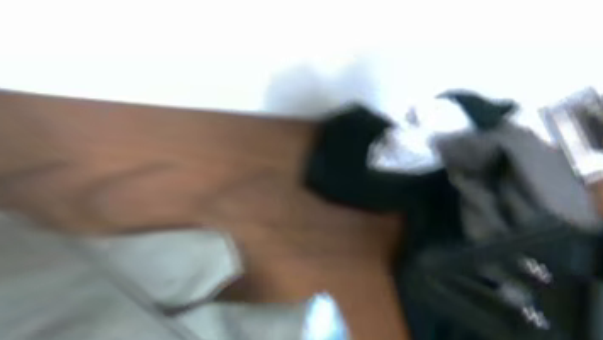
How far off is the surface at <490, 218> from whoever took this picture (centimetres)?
53.3
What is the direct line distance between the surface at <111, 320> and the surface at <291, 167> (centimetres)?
29.6
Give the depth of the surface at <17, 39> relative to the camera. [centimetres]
38.6
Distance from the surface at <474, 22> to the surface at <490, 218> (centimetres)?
18.6
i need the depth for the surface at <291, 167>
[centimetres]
56.1
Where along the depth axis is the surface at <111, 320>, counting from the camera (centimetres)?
29.4
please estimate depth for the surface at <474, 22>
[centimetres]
56.0
